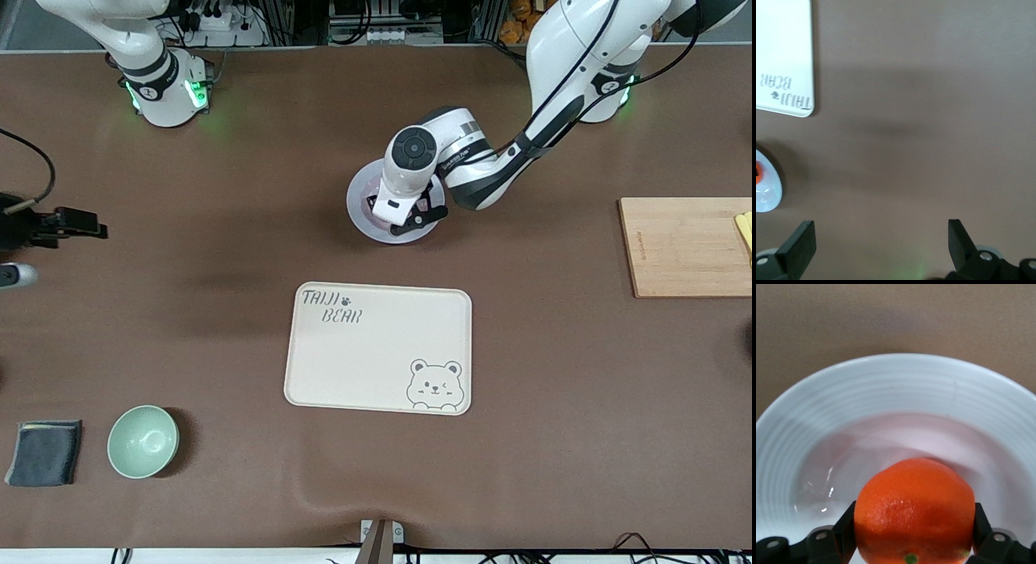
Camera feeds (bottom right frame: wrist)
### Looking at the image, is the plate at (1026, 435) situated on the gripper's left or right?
Hmm, right.

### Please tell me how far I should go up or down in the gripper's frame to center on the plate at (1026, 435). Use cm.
Move 6.3 centimeters up.

